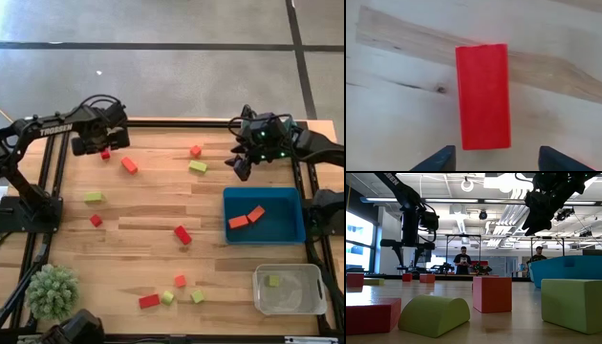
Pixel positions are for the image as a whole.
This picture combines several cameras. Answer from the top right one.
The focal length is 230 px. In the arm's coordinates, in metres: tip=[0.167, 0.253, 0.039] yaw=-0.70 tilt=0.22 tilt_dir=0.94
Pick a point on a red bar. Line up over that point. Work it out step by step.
Red bar: pixel (483, 96)
Going straight down, the gripper lands at: (498, 145)
Gap right in the image: about -0.009 m
Gap up in the image: about 0.029 m
Image right, in the arm's axes = (cos(yaw), sin(yaw)) = (cos(-0.70), sin(-0.70)) = (0.765, -0.644)
Image up, in the arm's axes = (-sin(yaw), cos(yaw)) = (0.644, 0.765)
Move = gap right * image right + gap up * image up = -0.009 * (0.765, -0.644) + 0.029 * (0.644, 0.765) = (0.012, 0.028) m
Target = tip + move = (0.167, 0.253) + (0.012, 0.028) = (0.179, 0.281) m
Distance to move = sqrt(0.012^2 + 0.028^2) = 0.030 m
Lined up before moving (within 0.02 m)? 0.030 >= 0.02, so no
